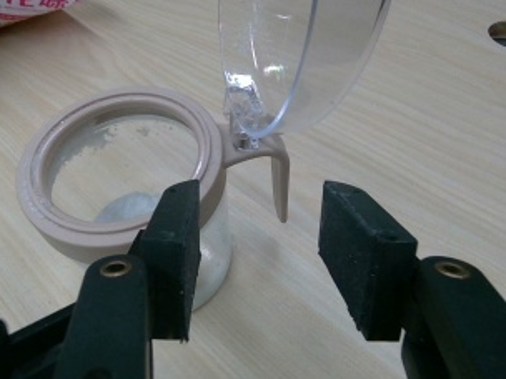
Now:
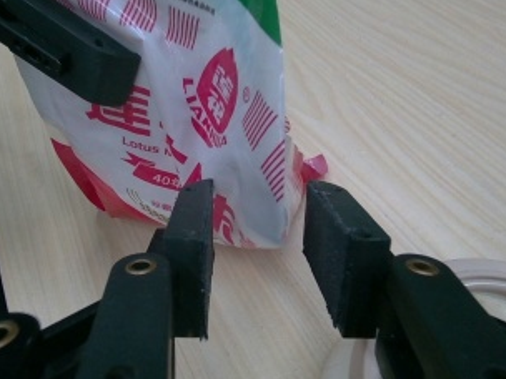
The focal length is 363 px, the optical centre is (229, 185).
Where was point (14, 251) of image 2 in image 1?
out of view
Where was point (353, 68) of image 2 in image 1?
[131, 36]
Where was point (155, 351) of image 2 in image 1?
on the gripper
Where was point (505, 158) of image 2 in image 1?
hidden
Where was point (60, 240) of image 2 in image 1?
out of view
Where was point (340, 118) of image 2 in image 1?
[120, 73]
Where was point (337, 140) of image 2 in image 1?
[116, 88]
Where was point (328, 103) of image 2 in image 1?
[110, 64]
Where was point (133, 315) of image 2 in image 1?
on the gripper
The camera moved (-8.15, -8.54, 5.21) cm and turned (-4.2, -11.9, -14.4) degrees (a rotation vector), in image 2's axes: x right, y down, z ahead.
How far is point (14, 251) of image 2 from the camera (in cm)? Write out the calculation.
Same point in image 1: out of view, so can't triangulate
Depth by eye ≈ 22.6 cm
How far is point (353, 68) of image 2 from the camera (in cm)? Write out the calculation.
Same point in image 1: (131, 36)
Lens distortion: small
With the camera's turn undone = (131, 36) rotated by (4.2, 11.9, 14.4) degrees = (249, -3)
Disparity in x = 249 - 353 = -104 px
Pixels from centre = 249 - 229 = 20 px
Depth = (focal length * move right - pixels from centre * move ahead) / disparity = (363 * (-8.15) - 20 * 5.21) / (-104) = (-2958.45 - 104.2) / (-104) = -3062.65 / (-104) = 29.4 cm
